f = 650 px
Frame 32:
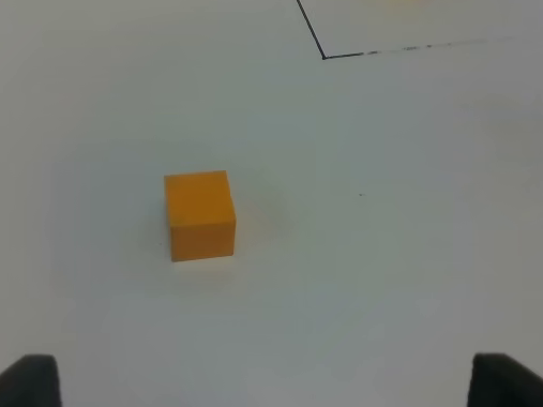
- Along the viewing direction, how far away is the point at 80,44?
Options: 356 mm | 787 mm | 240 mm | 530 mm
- 530 mm
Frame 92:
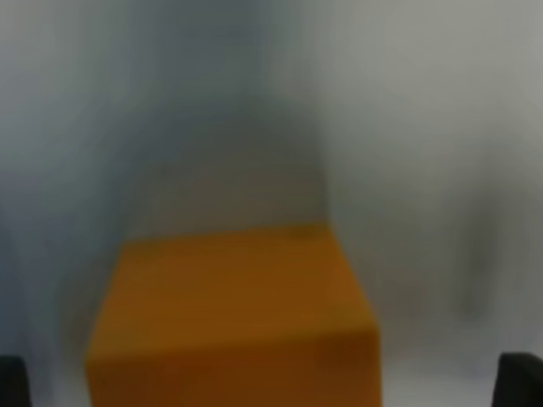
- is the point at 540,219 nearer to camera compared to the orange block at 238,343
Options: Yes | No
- No
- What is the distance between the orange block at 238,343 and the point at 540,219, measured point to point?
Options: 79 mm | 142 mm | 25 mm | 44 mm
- 79 mm
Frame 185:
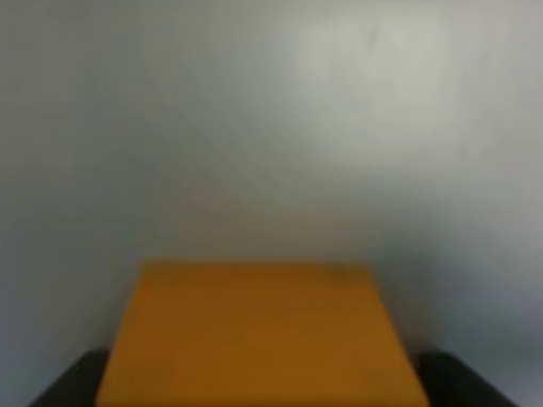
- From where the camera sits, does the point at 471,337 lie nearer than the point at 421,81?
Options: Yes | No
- No
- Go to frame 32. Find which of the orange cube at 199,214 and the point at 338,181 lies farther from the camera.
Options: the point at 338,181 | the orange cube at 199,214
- the point at 338,181
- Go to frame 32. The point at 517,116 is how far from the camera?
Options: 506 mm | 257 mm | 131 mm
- 506 mm
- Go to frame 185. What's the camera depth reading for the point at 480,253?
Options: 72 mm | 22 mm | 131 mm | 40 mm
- 131 mm
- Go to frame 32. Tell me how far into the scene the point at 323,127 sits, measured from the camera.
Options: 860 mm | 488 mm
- 488 mm
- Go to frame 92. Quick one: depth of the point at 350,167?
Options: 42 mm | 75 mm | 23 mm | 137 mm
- 137 mm
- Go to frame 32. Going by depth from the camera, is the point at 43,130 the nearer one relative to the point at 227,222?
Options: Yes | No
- No
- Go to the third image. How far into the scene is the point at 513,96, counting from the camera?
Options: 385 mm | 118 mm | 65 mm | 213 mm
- 118 mm
